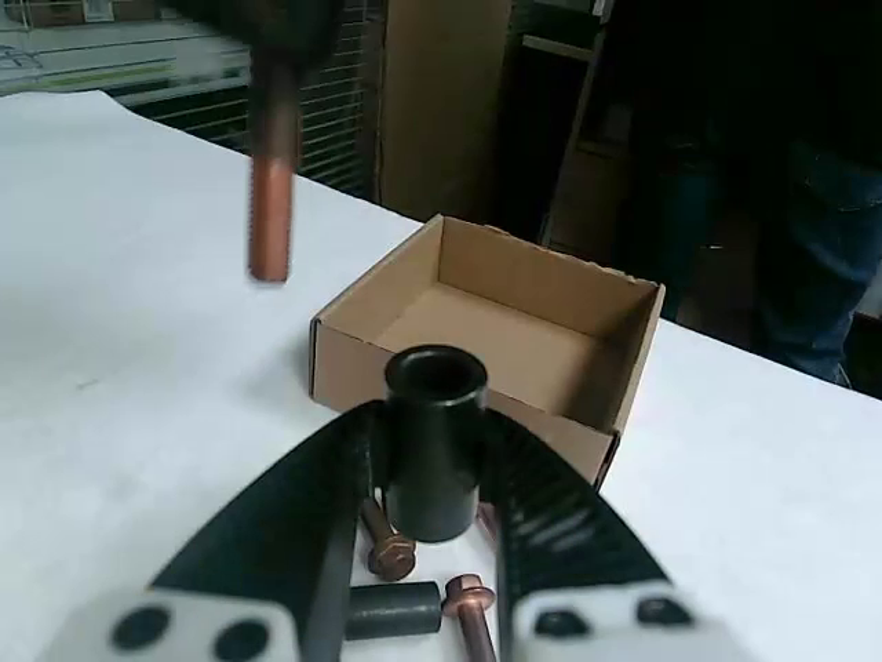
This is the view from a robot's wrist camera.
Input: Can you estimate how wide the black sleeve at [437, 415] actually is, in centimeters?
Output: 1.8 cm
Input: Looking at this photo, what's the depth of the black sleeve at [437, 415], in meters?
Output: 0.121 m
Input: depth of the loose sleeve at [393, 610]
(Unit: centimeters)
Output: 22.4 cm
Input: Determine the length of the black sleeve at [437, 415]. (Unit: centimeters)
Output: 4.4 cm
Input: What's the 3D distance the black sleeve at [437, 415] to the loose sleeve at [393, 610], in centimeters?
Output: 13.4 cm
